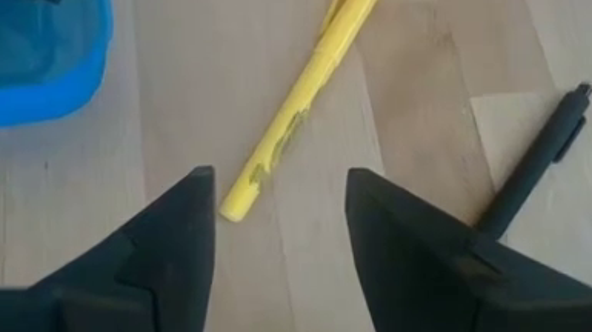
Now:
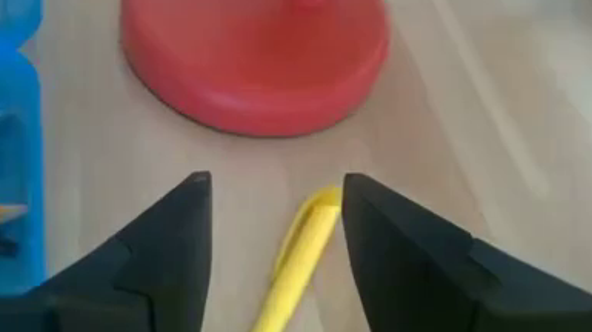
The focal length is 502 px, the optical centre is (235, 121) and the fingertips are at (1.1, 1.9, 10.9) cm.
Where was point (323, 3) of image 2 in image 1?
out of view
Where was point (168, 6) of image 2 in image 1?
out of view
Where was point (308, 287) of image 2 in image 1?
[355, 41]
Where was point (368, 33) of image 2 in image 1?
out of view
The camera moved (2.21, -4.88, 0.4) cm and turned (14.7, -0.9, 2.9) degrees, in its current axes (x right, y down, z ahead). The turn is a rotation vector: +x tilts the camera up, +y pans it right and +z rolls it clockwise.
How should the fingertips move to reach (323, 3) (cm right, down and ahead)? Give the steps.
Same point in image 1: out of view, so can't triangulate
Depth ~ 26.3 cm
Right of the camera = (x - centre x) * depth / focal length = (323 - 235) * 26.3 / 502 = 4.6 cm
Down from the camera = (y - centre y) * depth / focal length = (3 - 121) * 26.3 / 502 = -6.2 cm
Offset = (right, down, depth) - fingertips = (4.6, -6.2, 26.3) - (1.1, 1.9, 10.9) = (3.5, -8.1, 15.4) cm
Between the fingers? no
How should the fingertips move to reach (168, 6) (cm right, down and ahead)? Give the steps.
Same point in image 1: out of view, so can't triangulate
Depth ~ 25.0 cm
Right of the camera = (x - centre x) * depth / focal length = (168 - 235) * 25.0 / 502 = -3.3 cm
Down from the camera = (y - centre y) * depth / focal length = (6 - 121) * 25.0 / 502 = -5.7 cm
Offset = (right, down, depth) - fingertips = (-3.3, -5.7, 25.0) - (1.1, 1.9, 10.9) = (-4.4, -7.6, 14.1) cm
Between the fingers? no
